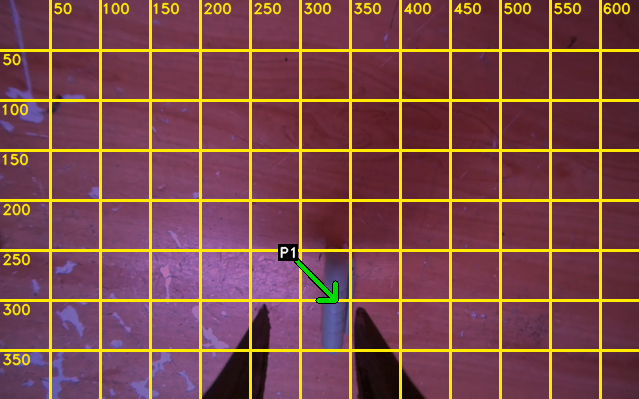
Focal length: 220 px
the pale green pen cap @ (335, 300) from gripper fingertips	0.026 m
